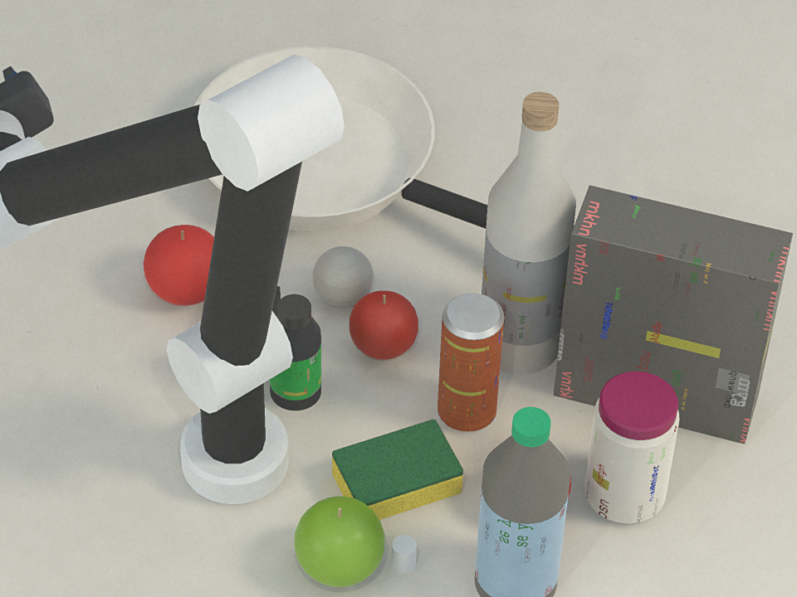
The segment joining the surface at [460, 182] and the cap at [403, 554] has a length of 0.5 metres.
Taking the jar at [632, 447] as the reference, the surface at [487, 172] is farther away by 0.4 metres.
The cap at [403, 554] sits 1.9 metres from the camera.
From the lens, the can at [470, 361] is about 2.0 metres away.
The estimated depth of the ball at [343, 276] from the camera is 2.1 metres.
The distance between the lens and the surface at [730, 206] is 2.3 metres.
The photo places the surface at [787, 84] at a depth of 2.4 metres.
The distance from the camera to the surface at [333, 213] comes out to 2.2 metres.
